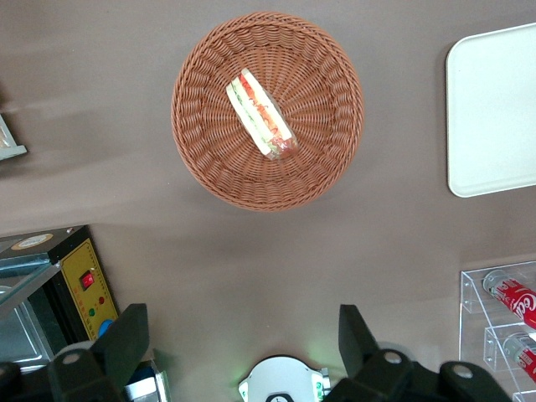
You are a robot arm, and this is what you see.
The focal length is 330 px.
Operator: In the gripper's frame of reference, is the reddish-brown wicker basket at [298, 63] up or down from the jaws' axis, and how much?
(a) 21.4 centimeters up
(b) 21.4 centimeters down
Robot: a
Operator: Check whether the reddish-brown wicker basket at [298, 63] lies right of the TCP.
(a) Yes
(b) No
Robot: a
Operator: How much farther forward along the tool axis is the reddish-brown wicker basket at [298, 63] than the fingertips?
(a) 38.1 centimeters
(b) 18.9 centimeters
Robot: a
